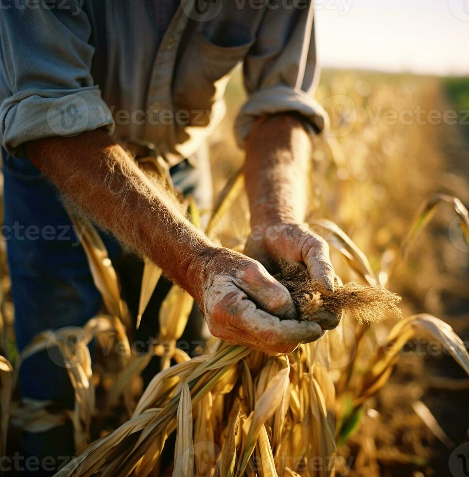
The range from the camera to the tan husk near (337,298) is 707 mm.
The range from the camera to the shirt pocket near (204,77) is 954 mm.
The range from the camera to the point at (50,260) is 949 mm.
